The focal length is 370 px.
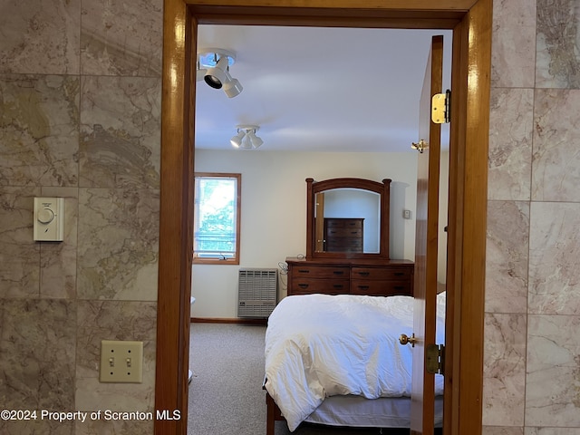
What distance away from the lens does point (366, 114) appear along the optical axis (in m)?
3.35

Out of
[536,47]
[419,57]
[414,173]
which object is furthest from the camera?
[414,173]

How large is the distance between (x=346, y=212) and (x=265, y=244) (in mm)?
1193

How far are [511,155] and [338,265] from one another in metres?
3.83

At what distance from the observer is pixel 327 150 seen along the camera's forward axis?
200 inches

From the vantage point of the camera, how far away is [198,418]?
2682 mm

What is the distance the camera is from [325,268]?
4758 mm

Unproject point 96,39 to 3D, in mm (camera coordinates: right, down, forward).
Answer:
(-523, -481, 1013)

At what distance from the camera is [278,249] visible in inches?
205

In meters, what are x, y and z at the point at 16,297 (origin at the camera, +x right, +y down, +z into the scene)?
(-0.74, 0.22, 1.01)

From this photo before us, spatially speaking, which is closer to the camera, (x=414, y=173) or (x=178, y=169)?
(x=178, y=169)

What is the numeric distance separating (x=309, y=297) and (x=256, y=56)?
2.26 m

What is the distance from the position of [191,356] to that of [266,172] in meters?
2.54

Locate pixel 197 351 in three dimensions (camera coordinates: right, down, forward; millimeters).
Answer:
(-993, 1429, 4004)

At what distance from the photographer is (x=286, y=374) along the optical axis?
2.28 metres

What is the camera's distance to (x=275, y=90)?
2775 mm

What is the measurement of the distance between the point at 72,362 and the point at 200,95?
7.71ft

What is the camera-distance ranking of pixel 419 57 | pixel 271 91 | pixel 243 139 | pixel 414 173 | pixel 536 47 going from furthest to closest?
pixel 414 173 > pixel 243 139 > pixel 271 91 > pixel 419 57 > pixel 536 47

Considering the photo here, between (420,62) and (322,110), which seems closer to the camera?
(420,62)

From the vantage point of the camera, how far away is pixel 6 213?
101cm

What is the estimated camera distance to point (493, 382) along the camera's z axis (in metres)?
0.98

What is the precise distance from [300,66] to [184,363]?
1911 millimetres

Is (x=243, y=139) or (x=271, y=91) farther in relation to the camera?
(x=243, y=139)
